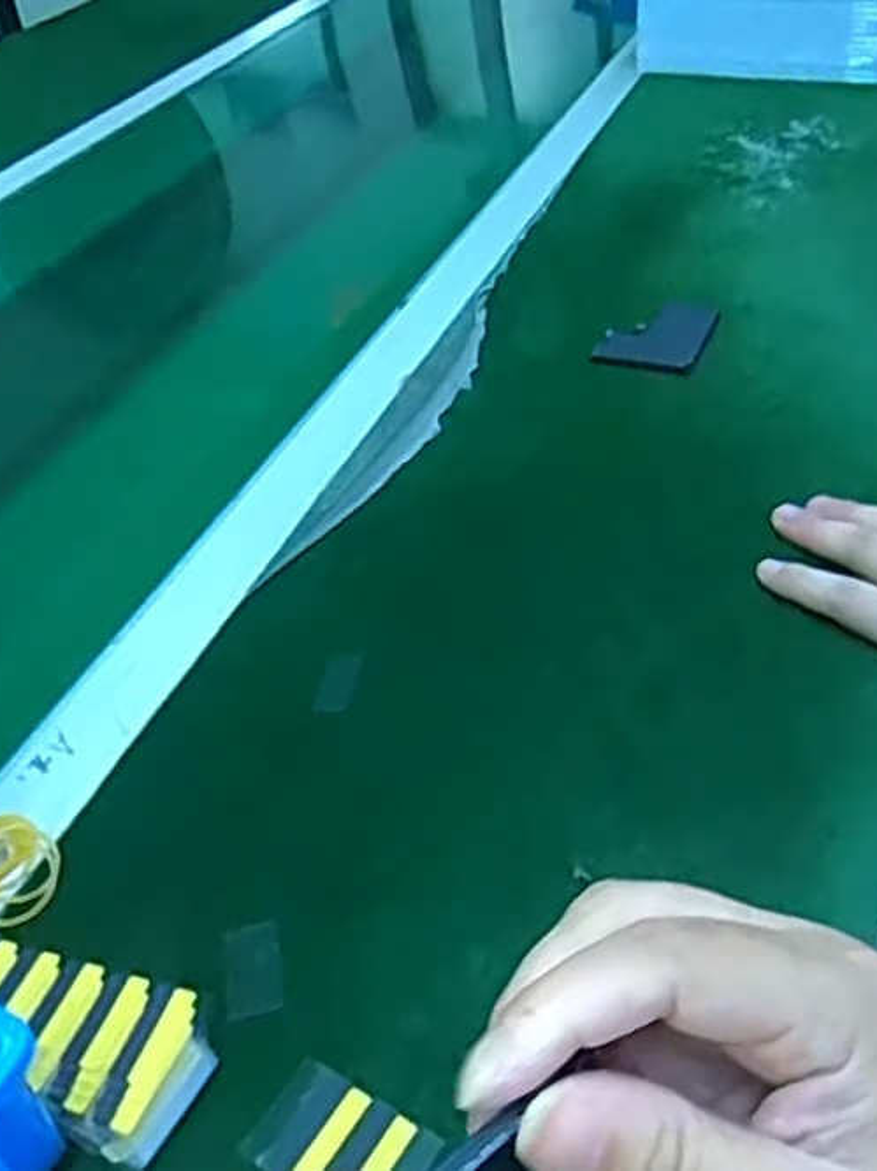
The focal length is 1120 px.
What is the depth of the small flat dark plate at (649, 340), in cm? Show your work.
Opposite edges: (591, 360), (718, 312)
Actual size ≈ 8.1 cm
Size in pixels = √((718 - 591)² + (360 - 312)²) = 136 px
Depth = focal length × actual size / size in pixels = 1120 × 8.1 / 136 = 66.7 cm
